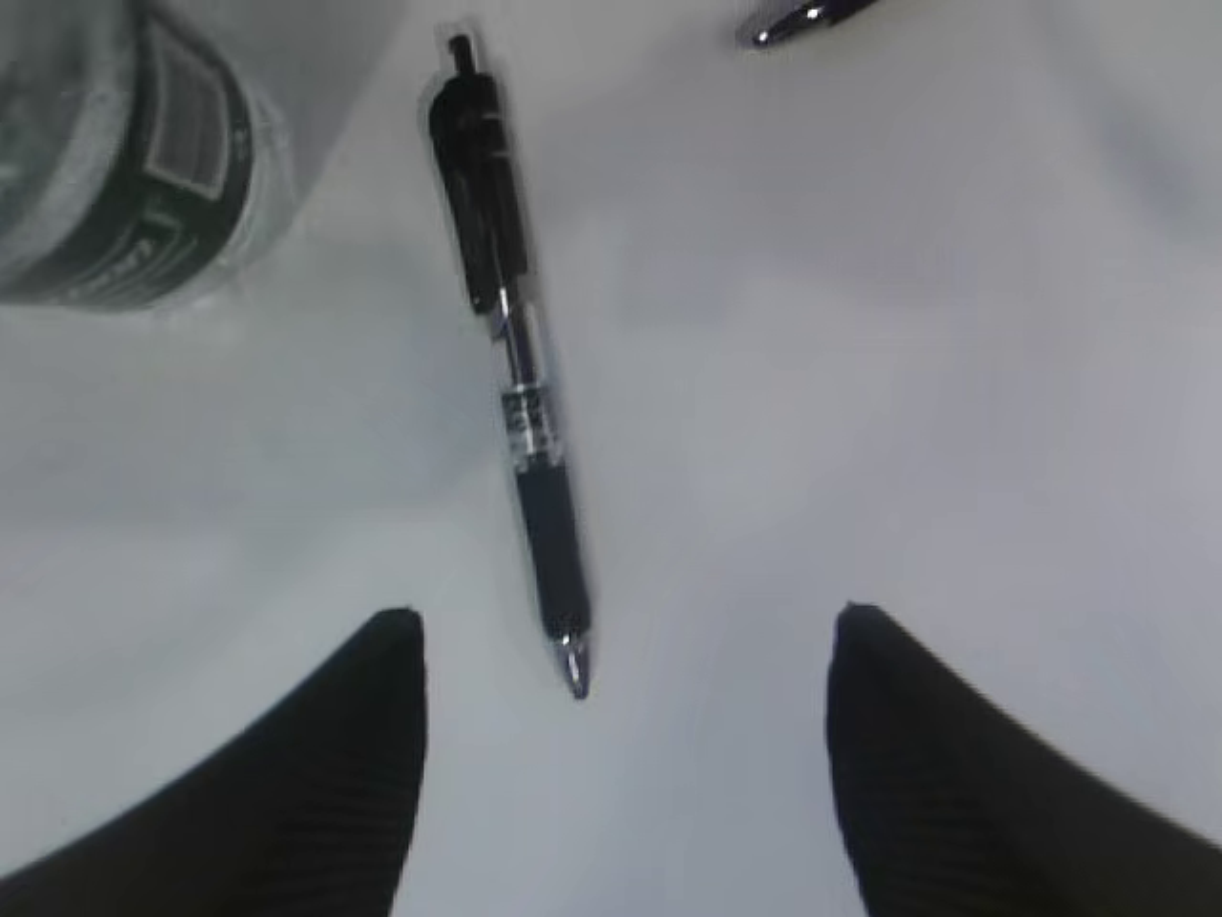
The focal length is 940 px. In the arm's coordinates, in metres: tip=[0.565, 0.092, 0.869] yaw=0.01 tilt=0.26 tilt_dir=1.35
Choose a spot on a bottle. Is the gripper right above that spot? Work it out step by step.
Bottle: pixel (146, 176)
Going straight down, the gripper lands at: (596, 516)
Offset right in the picture ≈ -0.068 m
Offset up in the picture ≈ 0.065 m
Picture right, in the arm's axes = (cos(yaw), sin(yaw)) = (cos(0.01), sin(0.01)) = (1.000, 0.010)
Picture up, in the arm's axes = (-sin(yaw), cos(yaw)) = (-0.010, 1.000)
Move = offset right · picture right + offset up · picture up = -0.068 · (1.000, 0.010) + 0.065 · (-0.010, 1.000) = (-0.069, 0.064) m
New position = tip + move = (0.565, 0.092) + (-0.069, 0.064) = (0.496, 0.156) m
Distance to move = √((-0.069)² + 0.064²) = 0.094 m
Lined up (within 0.02 m)? 0.094 ≥ 0.02, so no
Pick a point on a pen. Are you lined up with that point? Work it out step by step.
Pen: pixel (468, 132)
Going straight down, the gripper lands at: (596, 516)
Offset right in the picture ≈ -0.028 m
Offset up in the picture ≈ 0.084 m
Picture right, in the arm's axes = (cos(yaw), sin(yaw)) = (cos(0.01), sin(0.01)) = (1.000, 0.010)
Picture up, in the arm's axes = (-sin(yaw), cos(yaw)) = (-0.010, 1.000)
Move = offset right · picture right + offset up · picture up = -0.028 · (1.000, 0.010) + 0.084 · (-0.010, 1.000) = (-0.029, 0.084) m
New position = tip + move = (0.565, 0.092) + (-0.029, 0.084) = (0.536, 0.176) m
Distance to move = √((-0.029)² + 0.084²) = 0.089 m
Lined up (within 0.02 m)? 0.089 ≥ 0.02, so no
